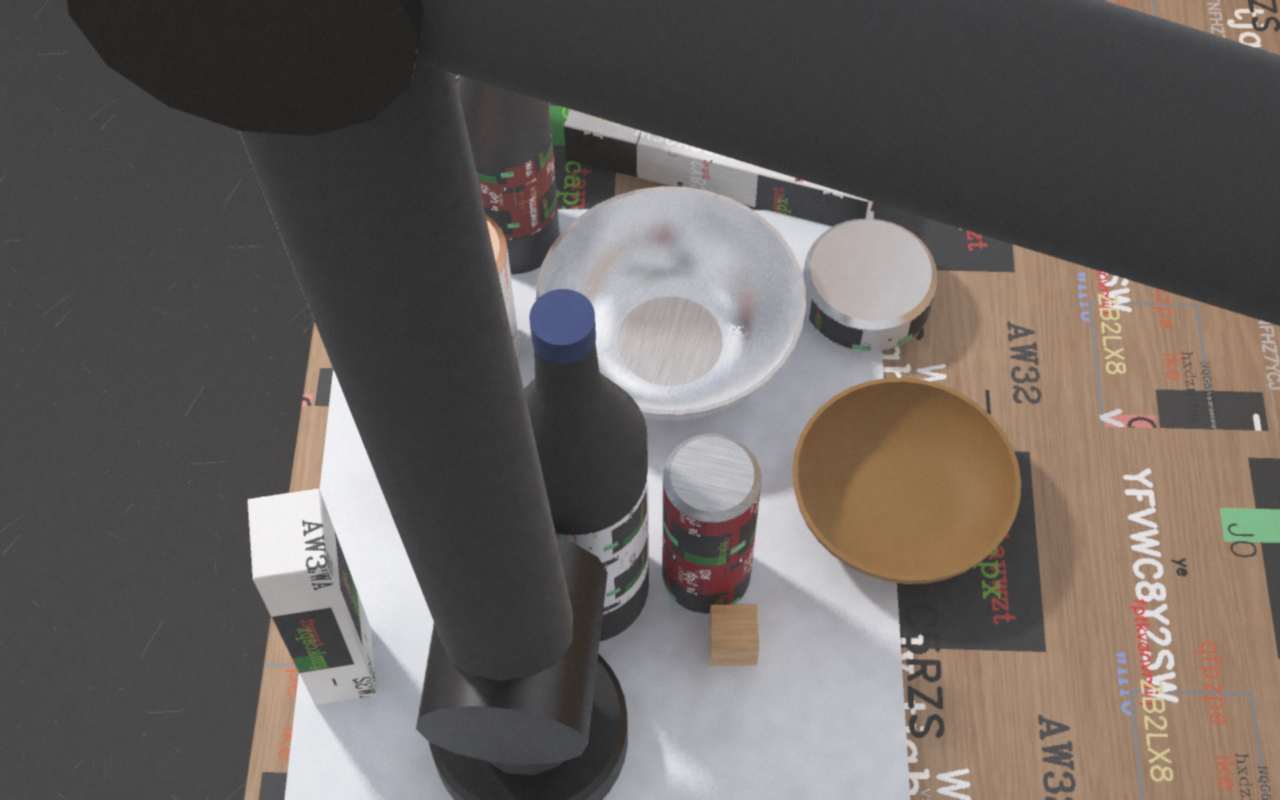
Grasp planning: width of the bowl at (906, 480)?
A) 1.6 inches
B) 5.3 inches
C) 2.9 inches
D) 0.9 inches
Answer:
B
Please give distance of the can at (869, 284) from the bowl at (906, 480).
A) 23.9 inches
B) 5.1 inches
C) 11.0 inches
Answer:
B
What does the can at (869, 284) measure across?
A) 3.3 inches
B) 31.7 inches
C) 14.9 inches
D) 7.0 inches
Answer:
A
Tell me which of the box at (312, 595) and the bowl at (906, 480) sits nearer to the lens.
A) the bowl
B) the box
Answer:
B
